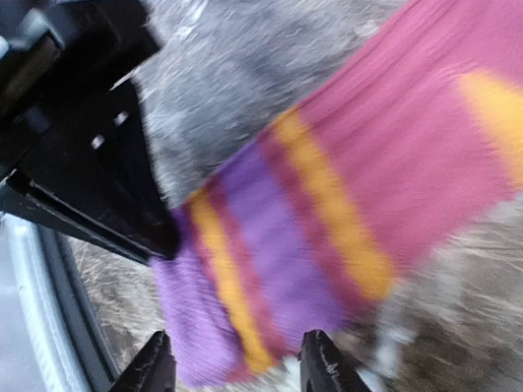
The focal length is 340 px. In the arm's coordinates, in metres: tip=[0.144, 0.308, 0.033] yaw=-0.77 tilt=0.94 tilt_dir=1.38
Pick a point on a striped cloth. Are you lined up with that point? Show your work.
Striped cloth: pixel (437, 124)
Going straight down, the gripper lands at: (279, 336)
Error right in the image ≈ 0.063 m
Error up in the image ≈ 0.064 m
Image right, in the arm's axes = (cos(yaw), sin(yaw)) = (cos(-0.77), sin(-0.77)) = (0.718, -0.696)
Image up, in the arm's axes = (-sin(yaw), cos(yaw)) = (0.696, 0.718)
Move = error right * image right + error up * image up = 0.063 * (0.718, -0.696) + 0.064 * (0.696, 0.718) = (0.090, 0.002) m
New position = tip + move = (0.144, 0.308) + (0.090, 0.002) = (0.234, 0.310) m
Distance to move = sqrt(0.090^2 + 0.002^2) = 0.090 m
Lined up (within 0.02 m)? 0.090 >= 0.02, so no
